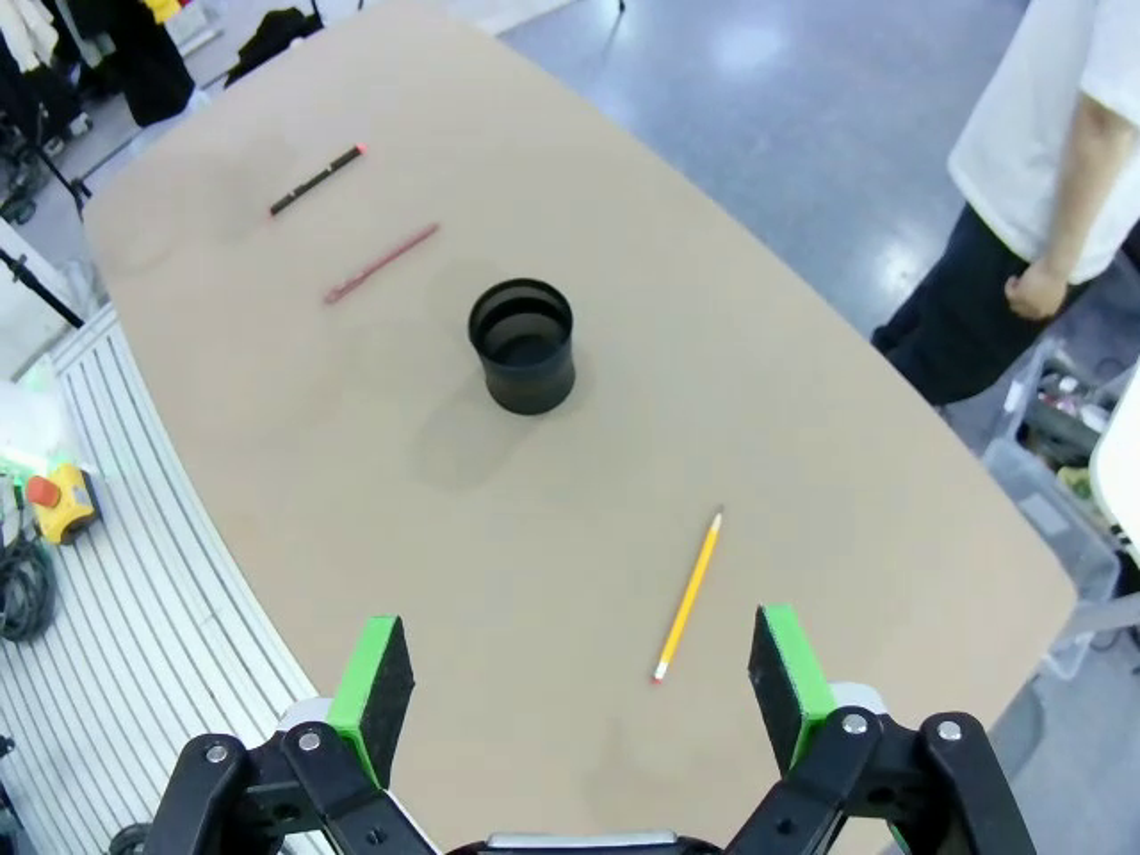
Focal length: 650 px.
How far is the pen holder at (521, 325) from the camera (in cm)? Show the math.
Actual size ≈ 11.8 cm
Opposite edges: (519, 278), (523, 414)
Size in the image = √((523 − 519)² + (414 − 278)²) = 136 px
Distance from the camera = focal length × actual size ÷ size in the image = 650 × 11.8 ÷ 136 = 56.4 cm
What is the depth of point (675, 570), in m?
0.53
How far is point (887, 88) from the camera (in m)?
1.97
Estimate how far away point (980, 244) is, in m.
0.84
